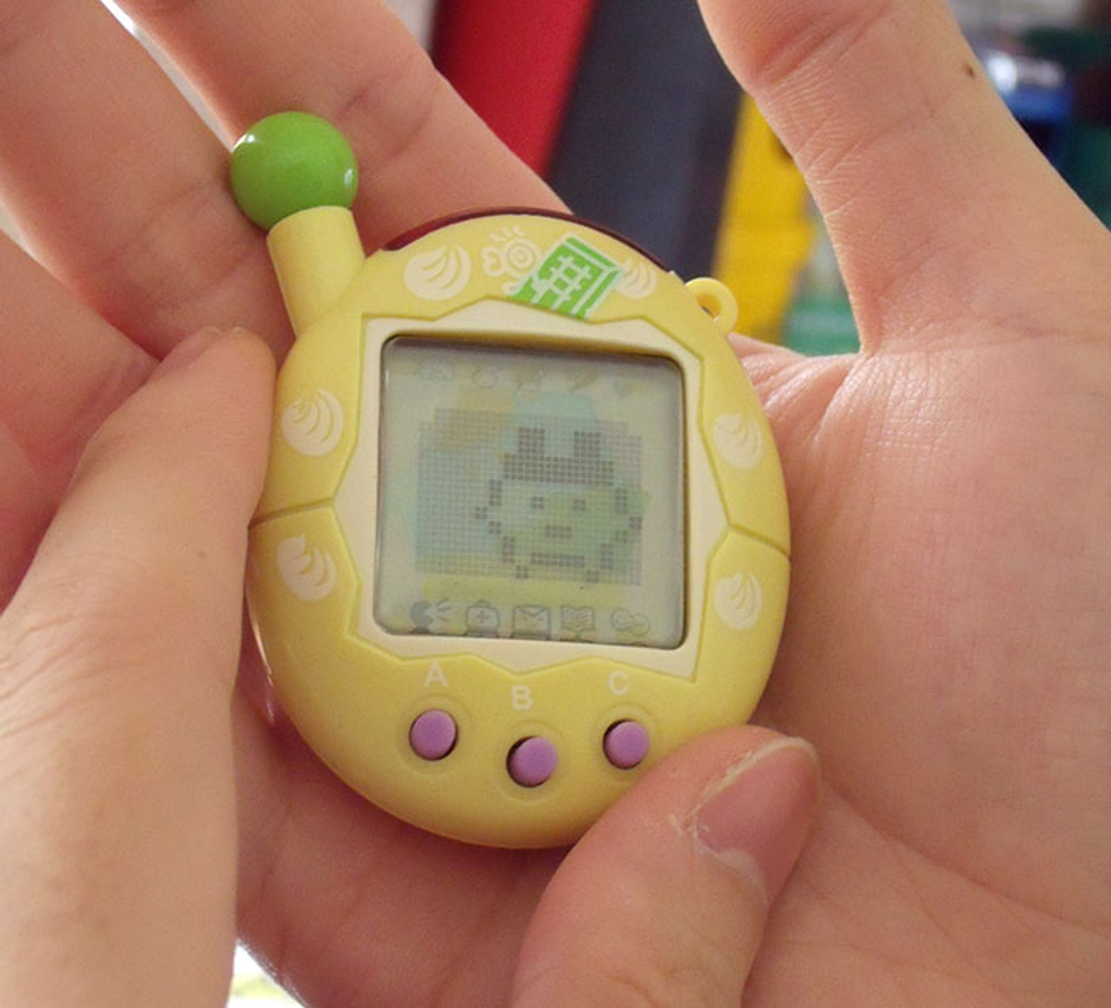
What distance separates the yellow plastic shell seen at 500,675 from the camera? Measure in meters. Roughly 0.15 m from the viewpoint.
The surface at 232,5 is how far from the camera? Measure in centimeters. Looks like 17 cm.
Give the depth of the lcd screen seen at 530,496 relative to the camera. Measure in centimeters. It's about 15 cm away.
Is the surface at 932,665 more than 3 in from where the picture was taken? yep
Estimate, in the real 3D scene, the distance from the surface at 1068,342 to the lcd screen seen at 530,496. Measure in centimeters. They're about 5 cm apart.
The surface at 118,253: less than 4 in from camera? nope
